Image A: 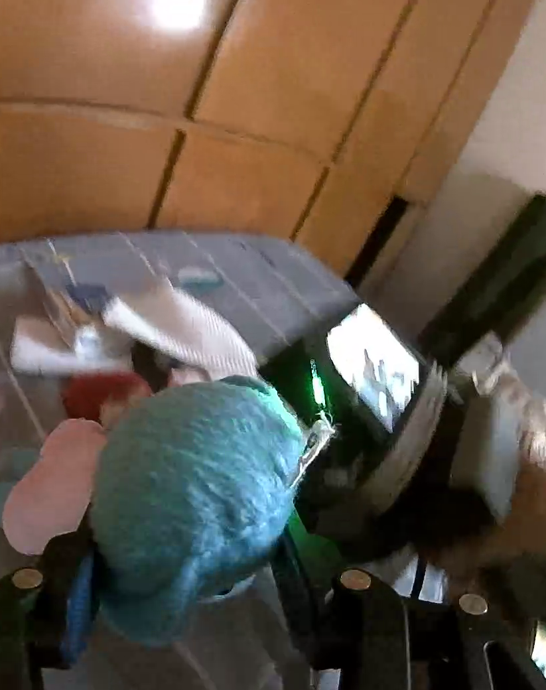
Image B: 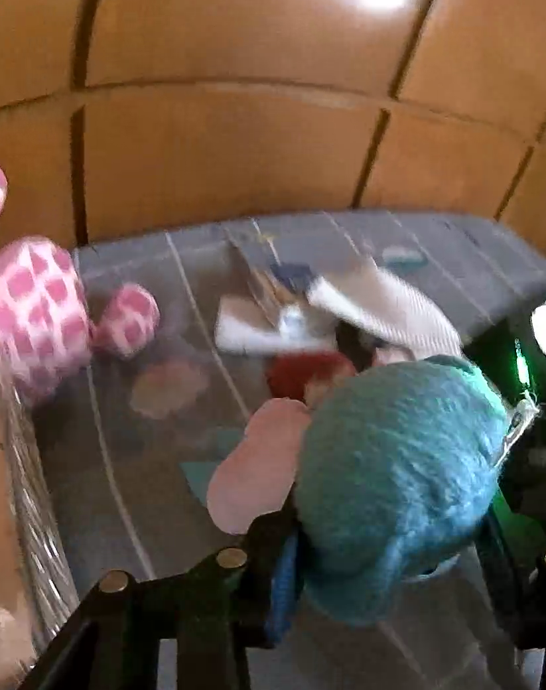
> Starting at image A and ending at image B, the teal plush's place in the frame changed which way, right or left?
right
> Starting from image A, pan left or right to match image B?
left
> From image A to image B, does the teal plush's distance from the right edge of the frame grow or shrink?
shrink
